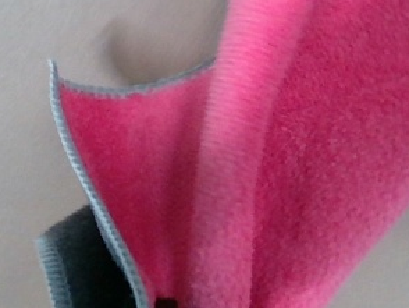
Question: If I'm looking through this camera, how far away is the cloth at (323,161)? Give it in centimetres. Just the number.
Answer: 17.0

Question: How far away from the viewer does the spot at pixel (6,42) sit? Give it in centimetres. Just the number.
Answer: 19.2

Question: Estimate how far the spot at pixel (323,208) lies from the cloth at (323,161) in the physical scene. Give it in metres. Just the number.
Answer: 0.015

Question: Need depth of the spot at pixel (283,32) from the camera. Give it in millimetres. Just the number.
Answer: 166

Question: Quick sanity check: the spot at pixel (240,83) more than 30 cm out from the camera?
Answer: Nope.

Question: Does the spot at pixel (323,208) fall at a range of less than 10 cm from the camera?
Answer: Nope.

